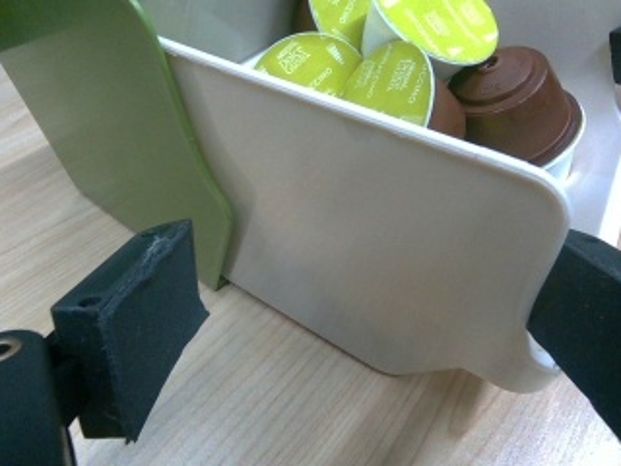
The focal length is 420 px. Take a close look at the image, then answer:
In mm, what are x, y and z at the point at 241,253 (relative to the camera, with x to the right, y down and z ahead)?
(-26, 8, 162)

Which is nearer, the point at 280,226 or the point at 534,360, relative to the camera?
the point at 534,360

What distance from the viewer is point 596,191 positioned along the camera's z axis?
0.163 metres

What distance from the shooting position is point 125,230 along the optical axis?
0.225m

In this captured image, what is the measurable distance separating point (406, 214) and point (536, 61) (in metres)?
0.112

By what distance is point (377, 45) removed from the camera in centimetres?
15.4

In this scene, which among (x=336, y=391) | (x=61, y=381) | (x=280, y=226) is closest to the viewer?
(x=61, y=381)

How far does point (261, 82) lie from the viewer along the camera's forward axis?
0.277 feet

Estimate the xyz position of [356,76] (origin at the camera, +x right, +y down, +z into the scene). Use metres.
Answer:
(0.017, -0.058, 0.155)

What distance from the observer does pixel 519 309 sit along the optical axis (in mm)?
85

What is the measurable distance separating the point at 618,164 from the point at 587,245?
11.6cm

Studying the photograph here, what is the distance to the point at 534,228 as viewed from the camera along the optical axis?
71 millimetres

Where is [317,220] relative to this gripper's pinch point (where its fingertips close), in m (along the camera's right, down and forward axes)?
(-0.011, -0.011, -0.009)

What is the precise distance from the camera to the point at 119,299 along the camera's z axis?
6.9 cm

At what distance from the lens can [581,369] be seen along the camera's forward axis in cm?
7.5

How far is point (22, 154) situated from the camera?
0.277m

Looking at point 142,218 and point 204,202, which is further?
point 142,218

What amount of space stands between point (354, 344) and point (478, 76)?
112mm

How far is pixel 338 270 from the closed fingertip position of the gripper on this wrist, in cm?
0.9

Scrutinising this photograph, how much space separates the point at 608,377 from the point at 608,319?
0.034 feet

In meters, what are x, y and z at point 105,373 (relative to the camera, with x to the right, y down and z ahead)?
(-0.033, 0.022, 0.068)

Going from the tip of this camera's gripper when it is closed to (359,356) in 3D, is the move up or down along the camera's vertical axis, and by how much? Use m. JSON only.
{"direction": "down", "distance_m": 0.040}

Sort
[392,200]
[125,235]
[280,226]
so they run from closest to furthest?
[392,200] < [280,226] < [125,235]

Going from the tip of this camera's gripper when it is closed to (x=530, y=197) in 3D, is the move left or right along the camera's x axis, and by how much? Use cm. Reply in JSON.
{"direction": "right", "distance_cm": 2.4}

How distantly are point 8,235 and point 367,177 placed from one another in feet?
0.734

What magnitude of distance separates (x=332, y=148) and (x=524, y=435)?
5.06 inches

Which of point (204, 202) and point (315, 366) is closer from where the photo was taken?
point (204, 202)
